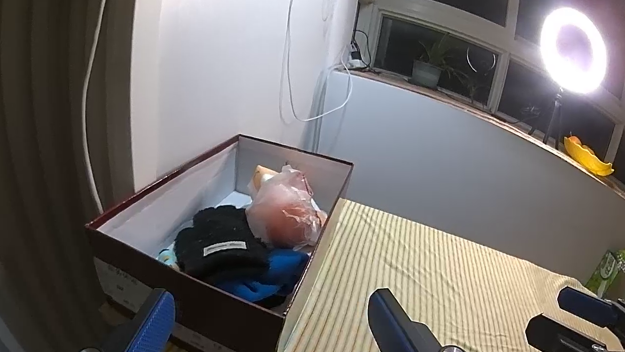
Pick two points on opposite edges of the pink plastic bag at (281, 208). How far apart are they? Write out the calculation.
Physical size ≈ 7.9 cm
Opposite edges: (265, 179), (302, 247)
Size in pixels = sqrt((302 - 265)^2 + (247 - 179)^2) = 77 px
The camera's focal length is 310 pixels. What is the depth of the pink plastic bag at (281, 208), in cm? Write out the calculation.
Distance from the camera = focal length * physical size / size in pixels = 310 * 7.9 / 77 = 31.8 cm
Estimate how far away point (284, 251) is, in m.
0.297
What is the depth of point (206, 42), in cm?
31.7
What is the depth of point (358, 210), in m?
0.521
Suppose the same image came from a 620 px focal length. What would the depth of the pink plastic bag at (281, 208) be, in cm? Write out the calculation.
Distance from the camera = focal length * physical size / size in pixels = 620 * 7.9 / 77 = 63.6 cm
